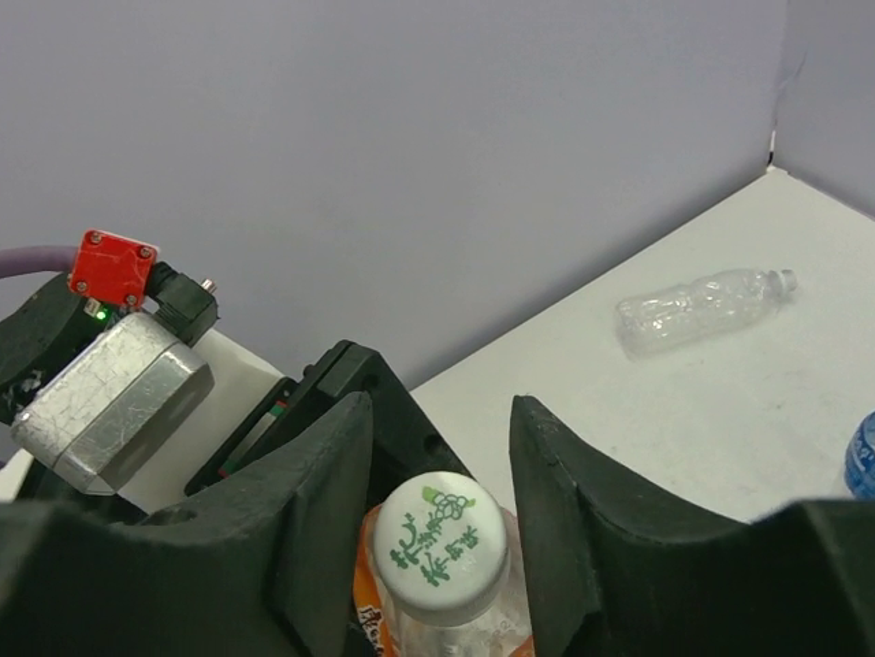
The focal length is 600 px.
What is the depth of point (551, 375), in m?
0.755
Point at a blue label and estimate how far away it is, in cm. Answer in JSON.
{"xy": [871, 482], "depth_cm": 44.7}
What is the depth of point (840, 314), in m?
0.688
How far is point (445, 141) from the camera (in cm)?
60.5
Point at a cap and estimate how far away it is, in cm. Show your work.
Pixel: (440, 534)
Endpoints: (372, 549), (507, 549)
Size in the image = 507 - 372 = 135 px
Real size: about 2.9 cm
Distance = focal length * real size / size in the image = 600 * 2.9 / 135 = 12.9 cm
